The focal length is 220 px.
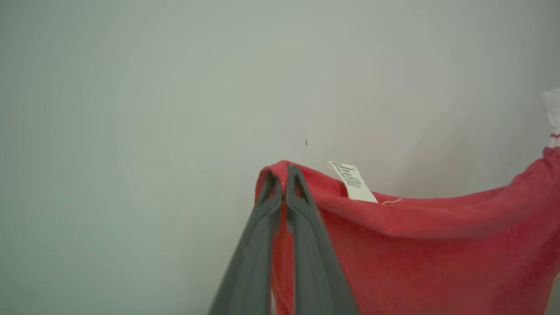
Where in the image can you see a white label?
[352, 182]

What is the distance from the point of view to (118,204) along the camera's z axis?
0.236 metres

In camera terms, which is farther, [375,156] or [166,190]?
[375,156]

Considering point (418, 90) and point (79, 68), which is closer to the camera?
point (79, 68)

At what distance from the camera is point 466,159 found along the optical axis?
1.062ft

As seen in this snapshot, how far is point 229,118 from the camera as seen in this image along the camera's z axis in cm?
23.1

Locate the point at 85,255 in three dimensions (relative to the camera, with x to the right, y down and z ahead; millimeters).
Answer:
(-232, 126, 247)

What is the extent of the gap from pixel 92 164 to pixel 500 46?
1.735 feet

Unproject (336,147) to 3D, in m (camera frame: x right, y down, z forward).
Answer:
(0.074, -0.005, 0.268)

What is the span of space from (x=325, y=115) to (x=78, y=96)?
252 millimetres

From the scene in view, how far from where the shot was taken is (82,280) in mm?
256

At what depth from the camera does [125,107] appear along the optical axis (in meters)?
0.207

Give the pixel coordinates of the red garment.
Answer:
[416, 244]

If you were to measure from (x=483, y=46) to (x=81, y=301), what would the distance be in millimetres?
634

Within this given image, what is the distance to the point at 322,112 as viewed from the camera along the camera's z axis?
0.250m

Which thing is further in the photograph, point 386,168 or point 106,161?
point 386,168

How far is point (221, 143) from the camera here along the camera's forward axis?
237mm

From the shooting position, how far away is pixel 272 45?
0.216 meters

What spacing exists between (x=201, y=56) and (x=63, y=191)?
0.679 feet
